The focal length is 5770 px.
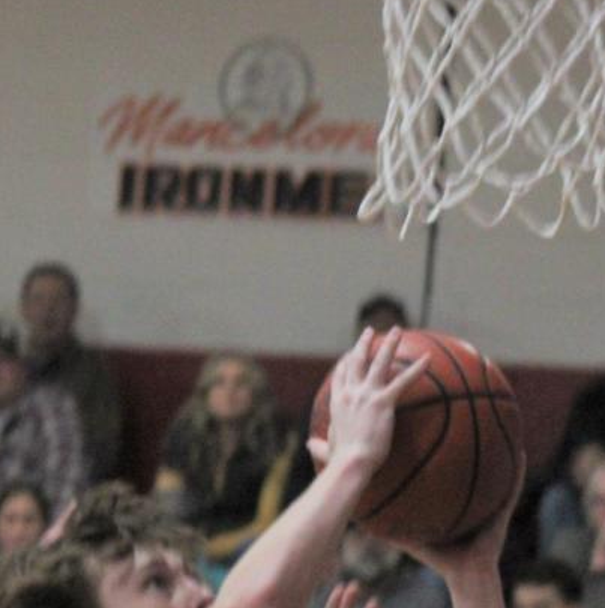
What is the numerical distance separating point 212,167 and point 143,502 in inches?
665

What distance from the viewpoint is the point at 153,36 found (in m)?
24.0

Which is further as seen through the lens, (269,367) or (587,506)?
(269,367)

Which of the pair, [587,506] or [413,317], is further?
[413,317]

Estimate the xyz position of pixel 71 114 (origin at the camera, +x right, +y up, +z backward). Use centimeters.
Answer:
(-96, 79, -2405)

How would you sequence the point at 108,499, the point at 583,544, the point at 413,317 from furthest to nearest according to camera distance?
the point at 413,317, the point at 583,544, the point at 108,499

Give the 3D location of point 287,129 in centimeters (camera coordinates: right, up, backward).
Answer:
(-6, 71, -2362)

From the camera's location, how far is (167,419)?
23347 mm

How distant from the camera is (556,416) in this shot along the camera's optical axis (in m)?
22.4

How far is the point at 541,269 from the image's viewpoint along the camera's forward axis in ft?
74.3

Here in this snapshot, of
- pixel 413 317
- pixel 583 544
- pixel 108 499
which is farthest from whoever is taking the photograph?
pixel 413 317

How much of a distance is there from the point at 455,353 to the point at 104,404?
51.4 feet

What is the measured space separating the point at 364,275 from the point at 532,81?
10.9 feet

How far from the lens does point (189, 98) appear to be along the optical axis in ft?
78.3

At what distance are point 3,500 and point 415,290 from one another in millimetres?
4151

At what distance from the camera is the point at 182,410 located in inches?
795

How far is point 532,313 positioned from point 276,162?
1530 millimetres

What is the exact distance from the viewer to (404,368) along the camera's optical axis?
672 cm

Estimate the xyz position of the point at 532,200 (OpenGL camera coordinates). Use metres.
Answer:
(0.84, 0.38, -21.16)

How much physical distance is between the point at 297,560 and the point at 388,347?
19.8 inches

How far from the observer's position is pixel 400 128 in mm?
10148

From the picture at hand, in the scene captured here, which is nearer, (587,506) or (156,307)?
(587,506)

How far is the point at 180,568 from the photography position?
6876 millimetres
